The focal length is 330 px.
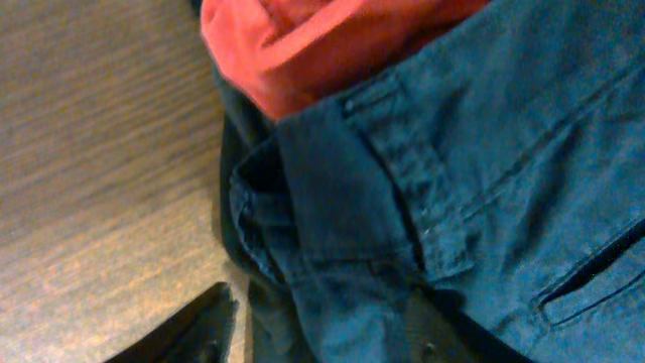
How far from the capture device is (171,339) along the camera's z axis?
6.1 centimetres

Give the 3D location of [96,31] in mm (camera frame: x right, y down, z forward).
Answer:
(-78, -52, 113)

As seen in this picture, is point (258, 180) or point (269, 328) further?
point (269, 328)

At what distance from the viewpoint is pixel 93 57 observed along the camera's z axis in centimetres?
11.4

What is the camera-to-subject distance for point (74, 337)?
125 mm

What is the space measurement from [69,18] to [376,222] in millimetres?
126

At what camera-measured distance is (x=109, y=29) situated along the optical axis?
11.4cm

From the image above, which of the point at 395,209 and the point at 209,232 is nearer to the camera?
the point at 395,209

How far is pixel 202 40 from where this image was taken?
0.400ft

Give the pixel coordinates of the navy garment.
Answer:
(474, 182)

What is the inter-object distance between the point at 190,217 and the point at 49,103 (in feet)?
0.203

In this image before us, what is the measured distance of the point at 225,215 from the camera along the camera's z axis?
131mm

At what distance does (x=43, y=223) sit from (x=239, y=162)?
74 millimetres

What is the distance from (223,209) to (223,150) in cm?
2.3

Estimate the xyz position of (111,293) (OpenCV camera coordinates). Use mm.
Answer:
(-81, 44, 127)

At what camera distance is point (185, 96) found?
123 mm

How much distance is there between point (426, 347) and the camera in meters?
0.080
